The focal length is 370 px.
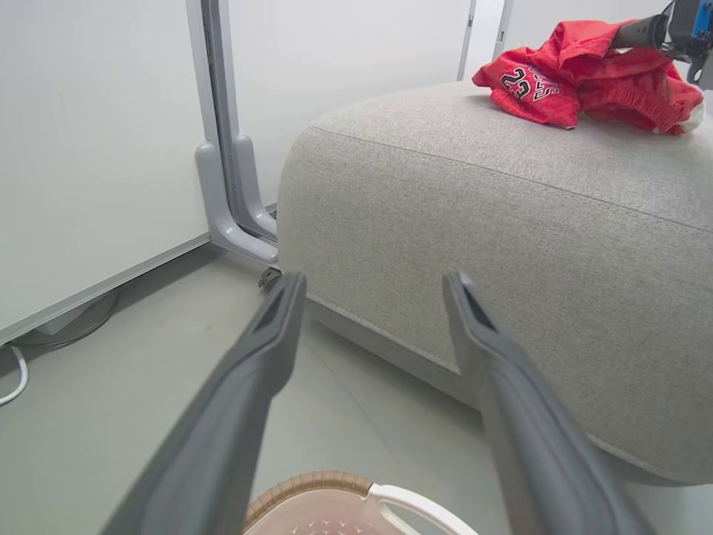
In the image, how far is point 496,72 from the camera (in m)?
0.372

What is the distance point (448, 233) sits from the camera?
323mm

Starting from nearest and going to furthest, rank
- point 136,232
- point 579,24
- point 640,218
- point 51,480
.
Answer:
point 640,218 → point 579,24 → point 51,480 → point 136,232

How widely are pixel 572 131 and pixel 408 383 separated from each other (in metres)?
0.381

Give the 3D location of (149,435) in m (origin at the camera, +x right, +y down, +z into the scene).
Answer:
(-0.250, 0.204, 0.456)

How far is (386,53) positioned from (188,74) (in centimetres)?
59.0

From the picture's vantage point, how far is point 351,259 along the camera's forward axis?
0.409 meters

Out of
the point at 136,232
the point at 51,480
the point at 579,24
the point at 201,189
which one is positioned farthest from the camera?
the point at 201,189

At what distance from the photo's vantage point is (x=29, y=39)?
0.388 metres

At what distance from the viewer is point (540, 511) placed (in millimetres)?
48

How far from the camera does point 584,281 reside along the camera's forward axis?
0.878 ft

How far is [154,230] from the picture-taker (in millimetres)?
606

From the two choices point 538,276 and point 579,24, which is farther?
point 579,24

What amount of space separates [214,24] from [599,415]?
711 millimetres

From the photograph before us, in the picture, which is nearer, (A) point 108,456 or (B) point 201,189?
(A) point 108,456

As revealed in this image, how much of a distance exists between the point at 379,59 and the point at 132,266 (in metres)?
0.761

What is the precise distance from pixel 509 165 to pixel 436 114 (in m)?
0.116

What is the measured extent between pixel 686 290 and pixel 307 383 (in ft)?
1.446

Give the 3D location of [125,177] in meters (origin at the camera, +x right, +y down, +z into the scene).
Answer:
(-0.332, -0.129, 0.535)

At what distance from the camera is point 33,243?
0.470 metres

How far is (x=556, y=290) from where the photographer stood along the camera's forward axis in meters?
0.283

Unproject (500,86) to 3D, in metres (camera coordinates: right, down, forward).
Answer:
(0.157, -0.198, 0.375)

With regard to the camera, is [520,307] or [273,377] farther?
[520,307]
